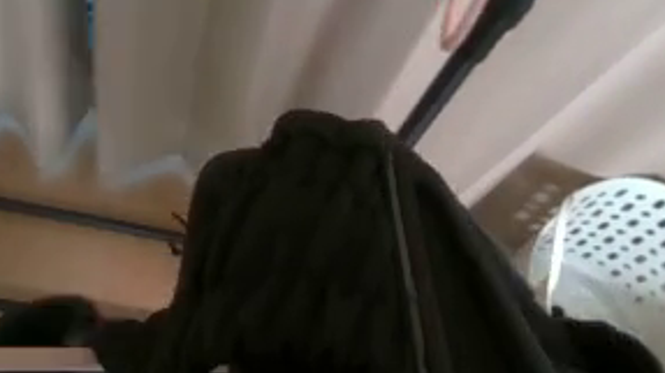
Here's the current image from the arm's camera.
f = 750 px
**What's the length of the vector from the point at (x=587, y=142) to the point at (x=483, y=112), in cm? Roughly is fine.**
17 centimeters

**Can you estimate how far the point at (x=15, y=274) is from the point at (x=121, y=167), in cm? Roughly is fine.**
24 centimeters

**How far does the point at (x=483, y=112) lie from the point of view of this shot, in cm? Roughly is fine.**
106 centimeters

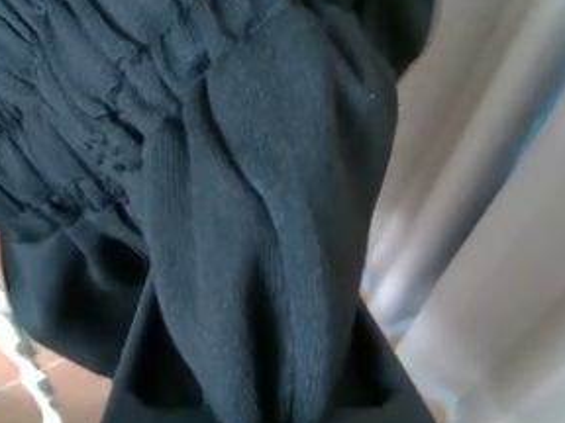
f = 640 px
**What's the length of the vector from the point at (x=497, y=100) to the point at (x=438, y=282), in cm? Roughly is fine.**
33 centimeters

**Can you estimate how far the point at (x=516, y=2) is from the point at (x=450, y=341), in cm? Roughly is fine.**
59 centimeters

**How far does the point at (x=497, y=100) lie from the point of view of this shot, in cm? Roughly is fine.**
80 centimeters

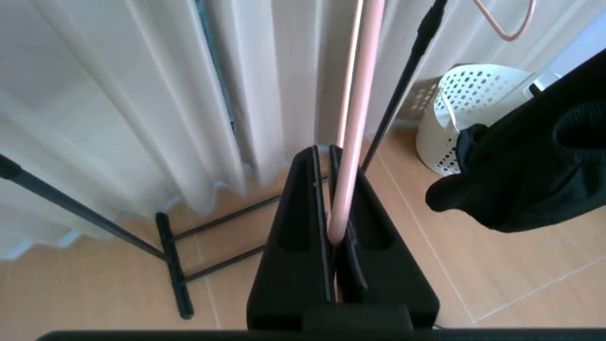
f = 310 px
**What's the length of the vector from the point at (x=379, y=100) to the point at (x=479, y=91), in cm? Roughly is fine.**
47 centimeters

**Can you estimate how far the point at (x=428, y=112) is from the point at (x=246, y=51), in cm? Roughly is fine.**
81 centimeters

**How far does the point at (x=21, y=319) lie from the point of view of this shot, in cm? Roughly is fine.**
110 centimeters

